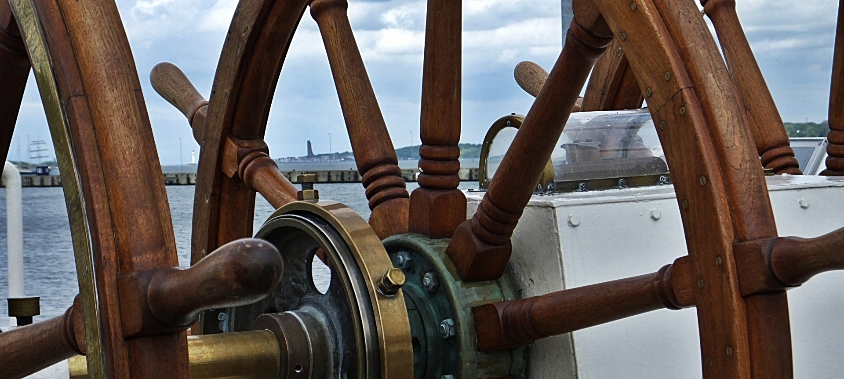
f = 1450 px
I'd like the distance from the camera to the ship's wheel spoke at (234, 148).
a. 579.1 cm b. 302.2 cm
b. 302.2 cm
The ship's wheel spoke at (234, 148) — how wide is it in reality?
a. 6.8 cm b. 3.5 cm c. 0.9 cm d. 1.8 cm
a. 6.8 cm
